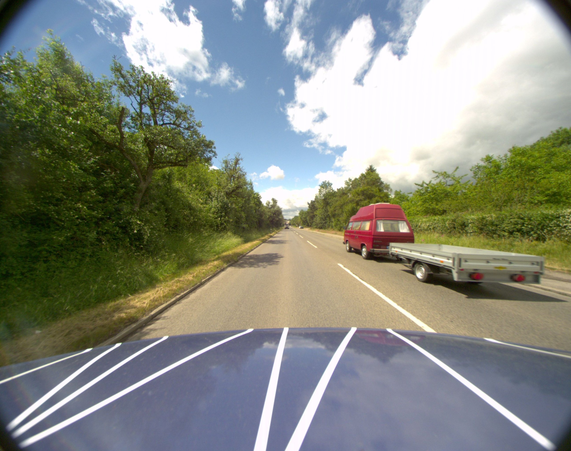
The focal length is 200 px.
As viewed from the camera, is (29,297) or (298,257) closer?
(29,297)

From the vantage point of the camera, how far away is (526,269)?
4230 mm

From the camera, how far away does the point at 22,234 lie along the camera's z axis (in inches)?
219

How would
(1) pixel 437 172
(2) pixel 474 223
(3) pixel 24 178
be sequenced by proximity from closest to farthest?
(3) pixel 24 178 → (2) pixel 474 223 → (1) pixel 437 172

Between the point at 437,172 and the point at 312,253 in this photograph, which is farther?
the point at 437,172

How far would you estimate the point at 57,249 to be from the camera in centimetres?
563

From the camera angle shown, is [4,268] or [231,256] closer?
[4,268]

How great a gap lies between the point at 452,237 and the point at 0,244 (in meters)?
20.7

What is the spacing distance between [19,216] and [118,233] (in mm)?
2518

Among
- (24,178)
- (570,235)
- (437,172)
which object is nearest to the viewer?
(24,178)

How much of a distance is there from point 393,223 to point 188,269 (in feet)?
27.0

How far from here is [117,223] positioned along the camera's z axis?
767 cm

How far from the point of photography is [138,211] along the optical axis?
880 cm

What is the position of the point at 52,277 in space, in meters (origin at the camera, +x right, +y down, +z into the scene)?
(-6.49, 1.37, 5.56)

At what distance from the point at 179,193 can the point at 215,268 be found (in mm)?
8171

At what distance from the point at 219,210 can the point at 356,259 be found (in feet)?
45.3

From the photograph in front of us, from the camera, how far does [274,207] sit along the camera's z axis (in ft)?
249

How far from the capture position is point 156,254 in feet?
29.7

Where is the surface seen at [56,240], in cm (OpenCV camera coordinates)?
(-640, 36, 557)

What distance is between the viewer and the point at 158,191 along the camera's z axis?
931 cm

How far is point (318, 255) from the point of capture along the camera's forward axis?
10709 millimetres

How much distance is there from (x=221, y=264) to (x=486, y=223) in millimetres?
15347

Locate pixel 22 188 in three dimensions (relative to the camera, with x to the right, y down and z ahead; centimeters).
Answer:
(-704, -105, 535)
